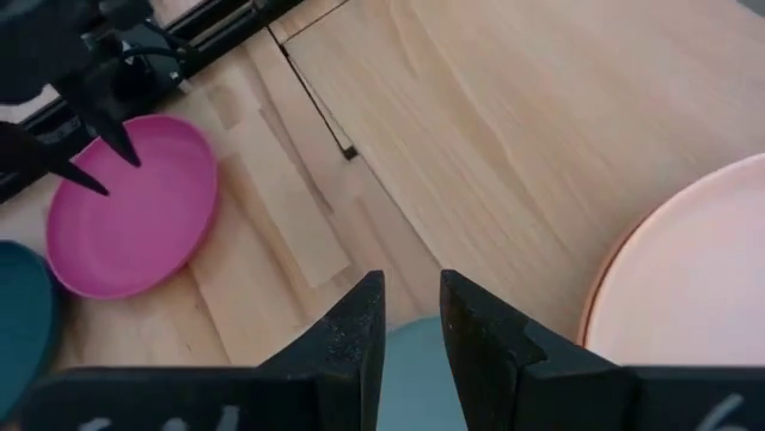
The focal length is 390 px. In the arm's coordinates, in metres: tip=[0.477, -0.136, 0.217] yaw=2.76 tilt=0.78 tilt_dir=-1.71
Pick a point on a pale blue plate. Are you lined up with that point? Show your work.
Pale blue plate: at (411, 358)
Spot straight below the gripper: (440, 319)
Gap right in the image ≈ -0.037 m
Gap up in the image ≈ -0.010 m
Image right, in the arm's axes = (cos(yaw), sin(yaw)) = (cos(2.76), sin(2.76)) = (-0.928, 0.372)
Image up, in the arm's axes = (-sin(yaw), cos(yaw)) = (-0.372, -0.928)
Move = gap right × image right + gap up × image up = -0.037 × (-0.928, 0.372) + (-0.010) × (-0.372, -0.928) = (0.038, -0.004) m
New position = tip + move = (0.477, -0.136) + (0.038, -0.004) = (0.515, -0.140) m
Length of the move = √(0.038² + (-0.004)²) = 0.038 m
Lined up (within 0.02 m)? 0.038 ≥ 0.02, so no
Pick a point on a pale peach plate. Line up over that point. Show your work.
Pale peach plate: at (692, 275)
Spot straight below the gripper: (440, 319)
Gap right in the image ≈ 0.095 m
Gap up in the image ≈ 0.010 m
Image right, in the arm's axes = (cos(yaw), sin(yaw)) = (cos(2.76), sin(2.76)) = (-0.928, 0.372)
Image up, in the arm's axes = (-sin(yaw), cos(yaw)) = (-0.372, -0.928)
Move = gap right × image right + gap up × image up = 0.095 × (-0.928, 0.372) + 0.010 × (-0.372, -0.928) = (-0.092, 0.026) m
New position = tip + move = (0.477, -0.136) + (-0.092, 0.026) = (0.385, -0.110) m
Length of the move = √((-0.092)² + 0.026²) = 0.096 m
Lined up before the move (within 0.02 m)? 0.096 ≥ 0.02, so no
